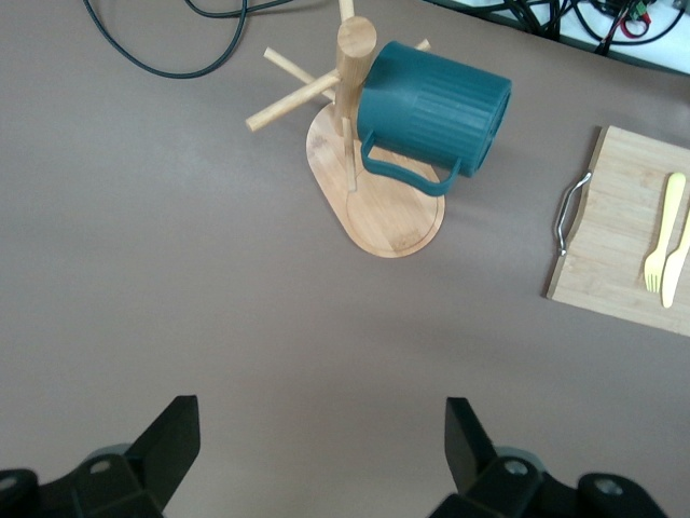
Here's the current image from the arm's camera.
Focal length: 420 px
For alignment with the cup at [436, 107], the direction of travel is right.
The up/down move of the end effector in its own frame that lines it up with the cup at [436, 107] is 162 mm up.
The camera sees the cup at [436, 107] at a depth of 300 mm.
